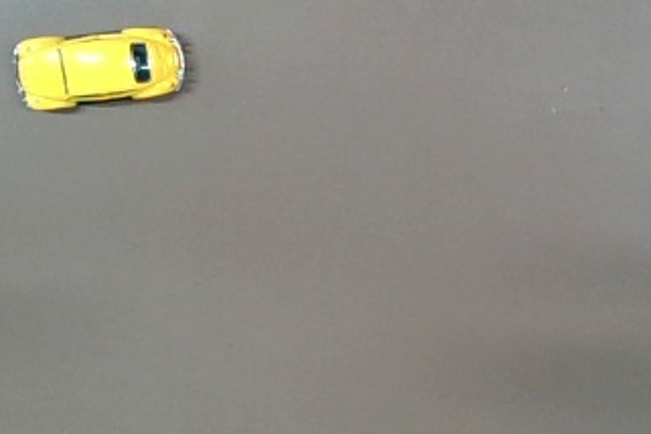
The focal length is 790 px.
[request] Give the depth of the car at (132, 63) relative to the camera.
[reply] It's roughly 494 mm from the lens.
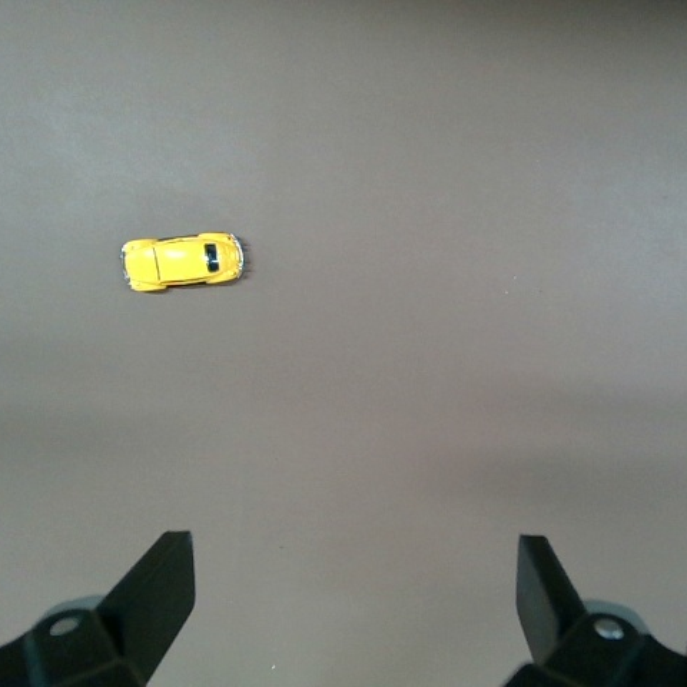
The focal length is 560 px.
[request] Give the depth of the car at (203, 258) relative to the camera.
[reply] It's roughly 488 mm from the lens.
